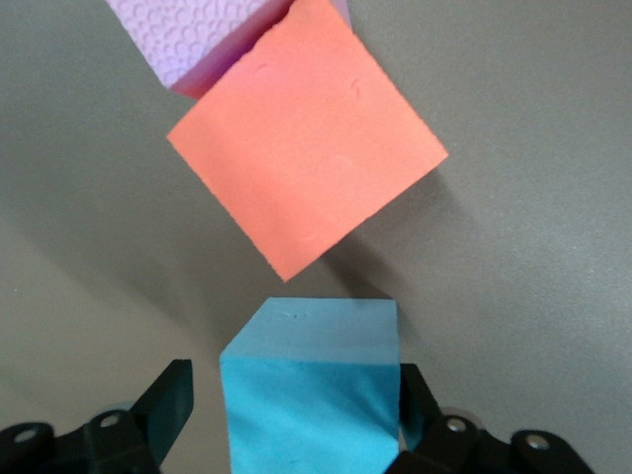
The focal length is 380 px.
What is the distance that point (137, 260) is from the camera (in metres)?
0.196

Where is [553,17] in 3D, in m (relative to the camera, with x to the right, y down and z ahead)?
(0.089, -0.085, 0.144)

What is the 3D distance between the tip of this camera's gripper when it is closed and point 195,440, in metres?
0.093

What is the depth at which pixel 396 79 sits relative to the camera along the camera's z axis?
0.516 ft

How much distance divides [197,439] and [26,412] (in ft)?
0.365

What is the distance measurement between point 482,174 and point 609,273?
0.221 feet

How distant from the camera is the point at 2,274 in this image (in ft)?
0.696

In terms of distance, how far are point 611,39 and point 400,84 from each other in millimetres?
78

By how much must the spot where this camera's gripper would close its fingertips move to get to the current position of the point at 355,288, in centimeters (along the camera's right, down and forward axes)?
(2.8, -4.0, 1.5)

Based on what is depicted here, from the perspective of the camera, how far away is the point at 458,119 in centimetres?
15.6

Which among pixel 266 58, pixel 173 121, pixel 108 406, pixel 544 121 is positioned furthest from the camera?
pixel 108 406

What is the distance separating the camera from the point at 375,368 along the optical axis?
0.120 meters

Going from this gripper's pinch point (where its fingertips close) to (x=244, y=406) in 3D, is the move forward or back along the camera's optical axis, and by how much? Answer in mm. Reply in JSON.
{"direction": "back", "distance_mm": 37}

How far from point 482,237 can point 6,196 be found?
0.240 meters

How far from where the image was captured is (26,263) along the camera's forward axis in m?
0.208

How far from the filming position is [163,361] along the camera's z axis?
0.206 meters

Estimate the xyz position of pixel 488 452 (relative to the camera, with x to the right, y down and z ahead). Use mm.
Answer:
(46, 57, 103)

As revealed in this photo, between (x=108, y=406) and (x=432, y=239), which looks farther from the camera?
(x=108, y=406)

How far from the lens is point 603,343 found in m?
0.165

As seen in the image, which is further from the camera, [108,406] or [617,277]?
[108,406]

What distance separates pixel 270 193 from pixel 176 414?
0.087 meters

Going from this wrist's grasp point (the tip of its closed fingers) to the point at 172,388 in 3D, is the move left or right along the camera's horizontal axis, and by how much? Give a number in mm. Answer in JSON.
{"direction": "left", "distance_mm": 41}

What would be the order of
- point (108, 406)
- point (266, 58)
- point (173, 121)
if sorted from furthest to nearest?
1. point (108, 406)
2. point (173, 121)
3. point (266, 58)

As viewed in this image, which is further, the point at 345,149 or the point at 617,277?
the point at 617,277

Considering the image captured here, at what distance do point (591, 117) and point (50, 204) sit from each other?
253 mm

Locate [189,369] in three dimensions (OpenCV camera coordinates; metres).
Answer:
(-0.051, 0.050, 0.149)

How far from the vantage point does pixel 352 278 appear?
0.586ft
